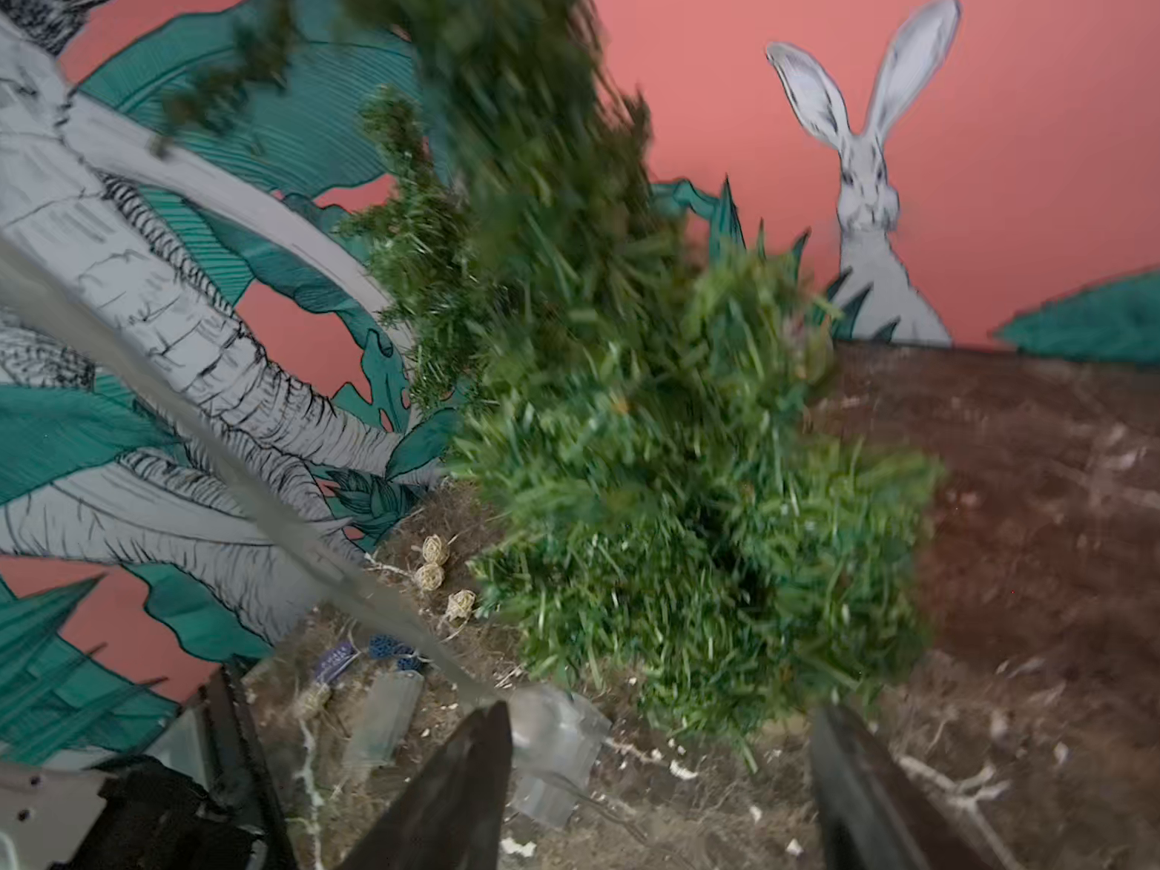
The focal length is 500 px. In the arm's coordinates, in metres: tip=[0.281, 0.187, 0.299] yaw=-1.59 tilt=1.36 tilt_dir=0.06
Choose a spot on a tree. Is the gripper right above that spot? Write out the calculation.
Tree: pixel (679, 494)
Where the gripper would land: below the image
Gap right in the image ≈ -0.003 m
Gap up in the image ≈ 0.093 m
Image right, in the arm's axes = (cos(yaw), sin(yaw)) = (cos(-1.59), sin(-1.59)) = (-0.019, -1.000)
Image up, in the arm's axes = (-sin(yaw), cos(yaw)) = (1.000, -0.019)
Move = gap right · image right + gap up · image up = -0.003 · (-0.019, -1.000) + 0.093 · (1.000, -0.019) = (0.093, 0.001) m
New position = tip + move = (0.281, 0.187) + (0.093, 0.001) = (0.374, 0.188) m
Distance to move = √(0.093² + 0.001²) = 0.093 m
Lined up (within 0.02 m)? 0.093 ≥ 0.02, so no
